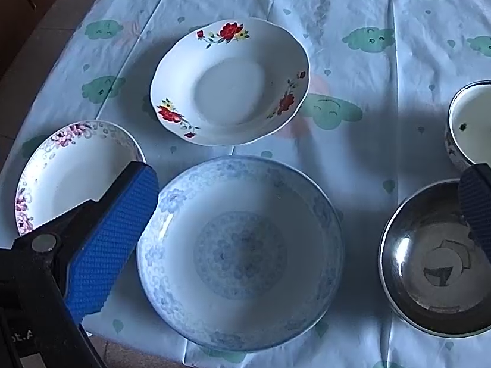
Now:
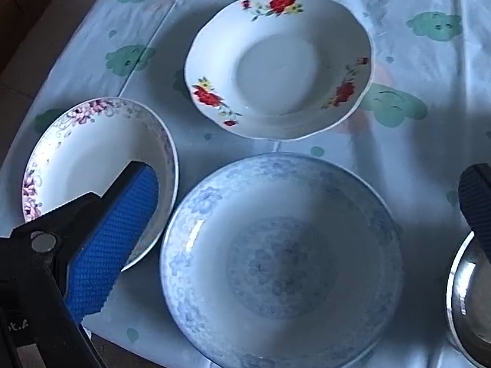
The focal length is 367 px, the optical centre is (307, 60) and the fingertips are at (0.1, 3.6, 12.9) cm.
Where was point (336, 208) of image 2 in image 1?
[284, 200]
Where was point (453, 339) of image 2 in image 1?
[393, 306]
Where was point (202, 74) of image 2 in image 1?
[165, 96]
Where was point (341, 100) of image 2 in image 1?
[283, 109]
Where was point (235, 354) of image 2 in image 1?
[206, 331]
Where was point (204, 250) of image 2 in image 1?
[174, 244]
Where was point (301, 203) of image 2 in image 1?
[254, 198]
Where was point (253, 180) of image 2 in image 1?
[211, 181]
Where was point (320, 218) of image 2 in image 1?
[271, 209]
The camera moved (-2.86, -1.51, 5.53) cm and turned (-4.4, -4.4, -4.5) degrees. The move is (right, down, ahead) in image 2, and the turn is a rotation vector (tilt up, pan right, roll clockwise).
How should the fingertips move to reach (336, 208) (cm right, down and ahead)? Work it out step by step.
Same point in image 1: (284, 200)
Lens distortion: small
With the camera's turn undone = (284, 200) rotated by (4.4, 4.4, 4.5) degrees = (303, 167)
Parallax in y = 167 − 208 = -41 px
Pixels from centre = 167 − 60 = 107 px
Depth = (focal length × move down − pixels from centre × move ahead) ÷ parallax = (367 × (-1.51) − 107 × 5.53) ÷ (-41) = (-554.17 − 591.71) ÷ (-41) = -1145.88 ÷ (-41) = 27.9 cm
Right of the camera ≈ 2.4 cm
Down from the camera ≈ 12.1 cm
Offset = (right, down, depth) − fingertips = (2.4, 12.1, 27.9) − (0.1, 3.6, 12.9) = (2.3, 8.5, 15.0) cm
Between the fingers? no
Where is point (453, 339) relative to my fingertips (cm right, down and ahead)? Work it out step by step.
Same point in image 1: (393, 306)
Lens distortion: too large to triangulate
Depth by eye ≈ 16.4 cm
Right of the camera ≈ 9.1 cm
Down from the camera ≈ 17.2 cm
Offset = (right, down, depth) − fingertips = (9.1, 17.2, 16.4) − (0.1, 3.6, 12.9) = (9.0, 13.6, 3.5) cm
Between the fingers? no
